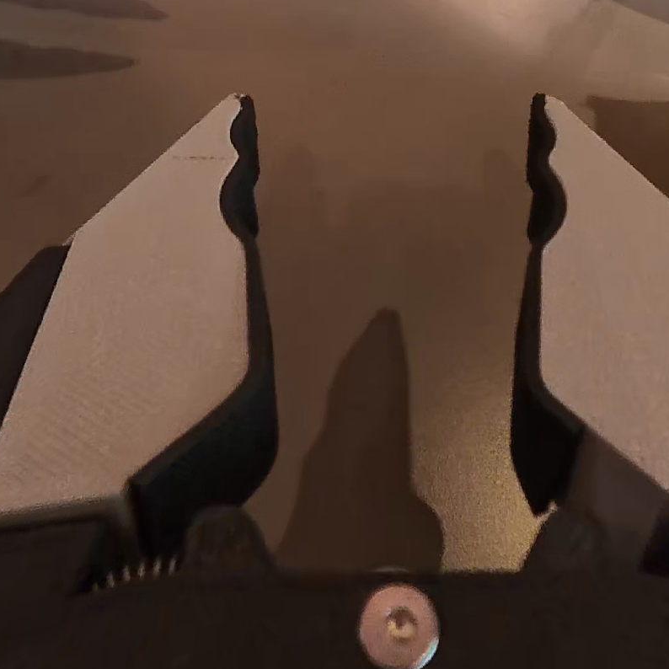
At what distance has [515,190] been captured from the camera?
8.71 inches

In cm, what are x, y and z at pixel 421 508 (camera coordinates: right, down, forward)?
(2.2, 3.8, 17.8)

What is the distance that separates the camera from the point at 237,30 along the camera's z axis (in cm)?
25.3

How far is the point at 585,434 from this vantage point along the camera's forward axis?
0.232 ft

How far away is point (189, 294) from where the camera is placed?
0.087 metres

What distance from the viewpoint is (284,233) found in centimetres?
21.2

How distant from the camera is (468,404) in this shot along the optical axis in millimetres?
189

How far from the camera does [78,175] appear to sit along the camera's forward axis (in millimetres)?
219

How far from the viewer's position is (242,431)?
0.077 metres

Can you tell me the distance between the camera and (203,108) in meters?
0.234
